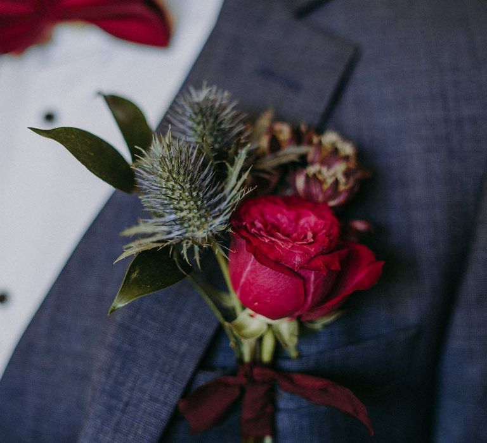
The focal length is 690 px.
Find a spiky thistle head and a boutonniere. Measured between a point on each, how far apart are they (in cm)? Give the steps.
Spiky thistle head: at (184, 197), depth: about 23.5 cm
Boutonniere: at (245, 234), depth: about 23.9 cm
Gap in the image plane: about 2.4 cm
Depth gap = 23.9 - 23.5 = 0.4 cm
Straight-line distance = sqrt(gap in the image plane^2 + depth gap^2) = sqrt(2.4^2 + 0.4^2) = 2.4 cm
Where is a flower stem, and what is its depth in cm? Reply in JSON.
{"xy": [217, 316], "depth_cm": 27.4}
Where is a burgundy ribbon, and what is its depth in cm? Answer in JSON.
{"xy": [262, 399], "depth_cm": 29.3}
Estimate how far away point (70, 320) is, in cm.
32.7
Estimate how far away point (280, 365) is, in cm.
30.1
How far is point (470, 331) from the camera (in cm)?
33.2
